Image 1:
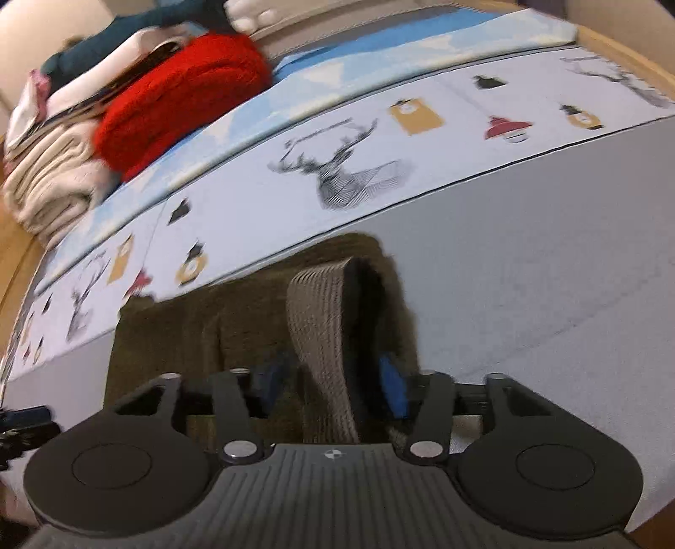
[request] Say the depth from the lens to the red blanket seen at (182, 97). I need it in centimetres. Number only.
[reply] 67.6
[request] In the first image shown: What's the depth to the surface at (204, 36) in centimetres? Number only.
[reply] 70.0
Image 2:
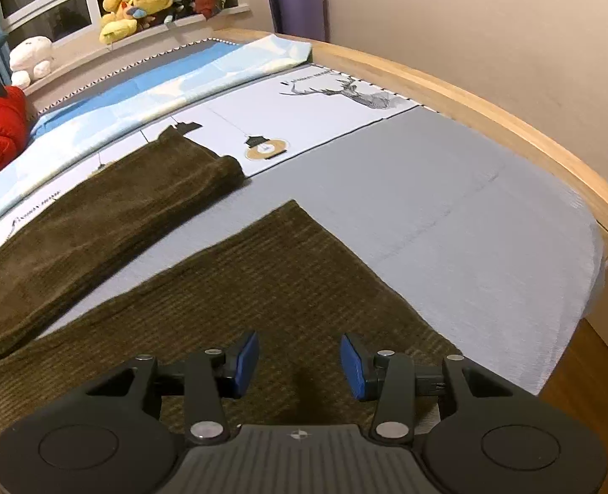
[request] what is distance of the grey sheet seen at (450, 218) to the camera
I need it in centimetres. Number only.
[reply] 30.3
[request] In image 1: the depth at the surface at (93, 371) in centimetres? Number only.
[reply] 39.5
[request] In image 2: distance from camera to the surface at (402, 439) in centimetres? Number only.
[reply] 5.2
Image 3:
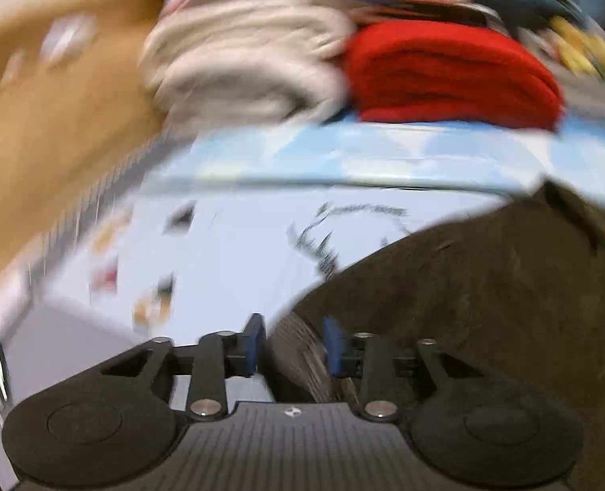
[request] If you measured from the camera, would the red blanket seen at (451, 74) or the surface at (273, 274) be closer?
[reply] surface at (273, 274)
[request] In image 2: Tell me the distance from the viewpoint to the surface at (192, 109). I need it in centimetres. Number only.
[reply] 56.1
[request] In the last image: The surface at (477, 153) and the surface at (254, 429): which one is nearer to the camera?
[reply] surface at (254, 429)
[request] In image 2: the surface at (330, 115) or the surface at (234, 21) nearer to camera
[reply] surface at (330, 115)
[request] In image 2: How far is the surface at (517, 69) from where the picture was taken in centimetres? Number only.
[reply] 58.0
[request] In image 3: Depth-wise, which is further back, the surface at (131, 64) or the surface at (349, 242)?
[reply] surface at (131, 64)
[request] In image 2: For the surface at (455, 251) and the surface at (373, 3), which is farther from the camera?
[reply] surface at (373, 3)
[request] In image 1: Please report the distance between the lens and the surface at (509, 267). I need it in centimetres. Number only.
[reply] 24.2
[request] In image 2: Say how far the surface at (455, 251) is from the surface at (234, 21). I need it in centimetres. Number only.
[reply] 138.1
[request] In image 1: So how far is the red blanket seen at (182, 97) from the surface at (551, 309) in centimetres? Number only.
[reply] 91.7
